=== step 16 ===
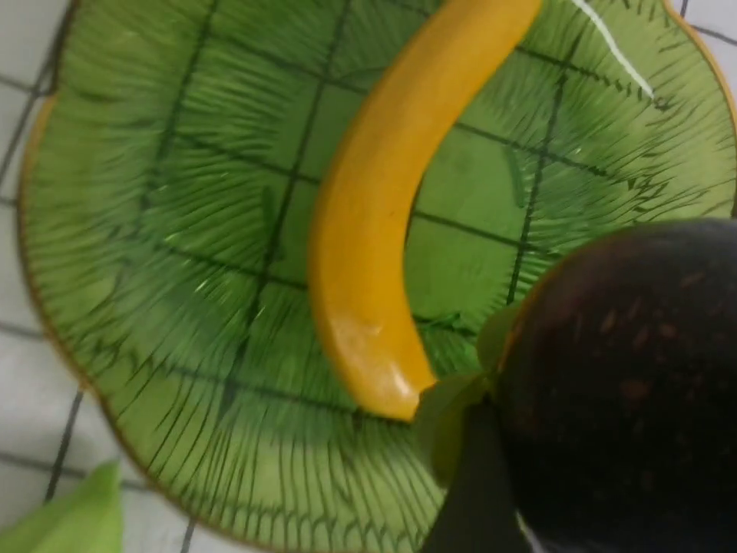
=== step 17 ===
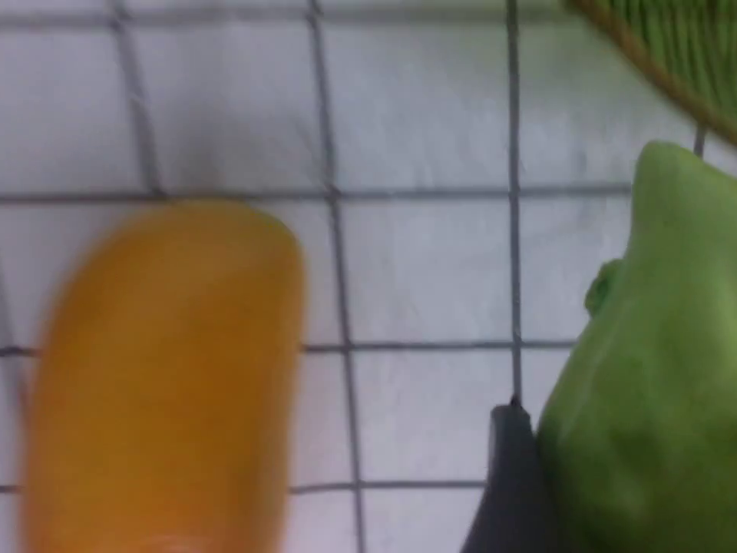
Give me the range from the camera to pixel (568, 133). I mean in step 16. 28.8 cm
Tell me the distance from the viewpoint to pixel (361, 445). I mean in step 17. 18.3 cm
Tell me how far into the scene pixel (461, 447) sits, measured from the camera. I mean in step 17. 18.1 cm
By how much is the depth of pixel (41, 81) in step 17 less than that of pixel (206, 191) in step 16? 10.0 cm
